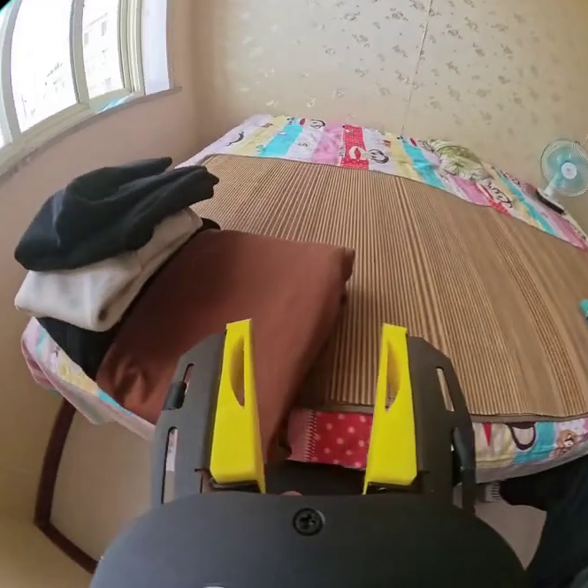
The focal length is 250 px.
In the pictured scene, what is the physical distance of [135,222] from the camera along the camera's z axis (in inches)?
12.10

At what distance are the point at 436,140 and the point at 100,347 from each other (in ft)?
6.390

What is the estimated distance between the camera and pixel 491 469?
273mm

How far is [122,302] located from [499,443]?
65.1 centimetres

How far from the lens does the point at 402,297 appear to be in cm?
48.3

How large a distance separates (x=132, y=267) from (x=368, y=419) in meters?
0.405

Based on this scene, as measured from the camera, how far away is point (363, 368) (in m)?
0.372

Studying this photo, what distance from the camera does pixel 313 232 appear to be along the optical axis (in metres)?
0.616

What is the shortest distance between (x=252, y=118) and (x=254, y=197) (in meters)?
1.118

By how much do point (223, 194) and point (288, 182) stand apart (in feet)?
0.717

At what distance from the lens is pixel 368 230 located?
0.633 meters

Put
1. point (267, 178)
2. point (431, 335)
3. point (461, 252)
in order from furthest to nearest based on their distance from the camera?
point (267, 178), point (461, 252), point (431, 335)

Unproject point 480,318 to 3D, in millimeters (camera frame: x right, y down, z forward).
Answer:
(411, 44, 453)

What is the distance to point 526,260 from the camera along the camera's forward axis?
0.627 meters

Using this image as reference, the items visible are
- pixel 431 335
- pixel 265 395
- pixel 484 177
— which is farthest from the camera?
pixel 484 177

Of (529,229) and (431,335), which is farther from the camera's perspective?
(529,229)

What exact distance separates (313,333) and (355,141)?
129.8cm

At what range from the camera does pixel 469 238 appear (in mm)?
666

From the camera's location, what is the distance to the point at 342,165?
93.5 centimetres

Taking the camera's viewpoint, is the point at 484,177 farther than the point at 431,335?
Yes

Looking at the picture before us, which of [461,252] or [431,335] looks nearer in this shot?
[431,335]

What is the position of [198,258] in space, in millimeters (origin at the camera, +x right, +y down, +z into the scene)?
(-172, -66, 435)

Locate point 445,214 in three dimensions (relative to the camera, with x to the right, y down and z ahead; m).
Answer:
(0.509, -0.290, 0.744)
